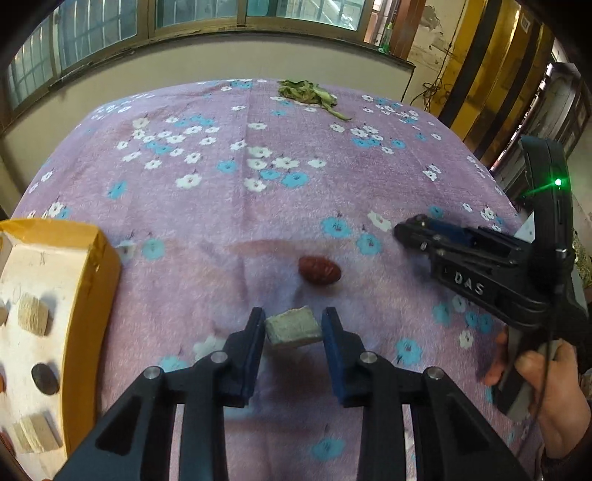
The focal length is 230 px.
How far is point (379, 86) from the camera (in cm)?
90.1
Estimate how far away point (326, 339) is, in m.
0.099
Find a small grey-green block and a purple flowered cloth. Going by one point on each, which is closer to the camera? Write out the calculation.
Small grey-green block: at (295, 328), depth ≈ 10.2 cm
Purple flowered cloth: at (210, 184), depth ≈ 19.5 cm
Compare the depths: 10.2 < 19.5
Answer: small grey-green block
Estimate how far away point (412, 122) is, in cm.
38.2
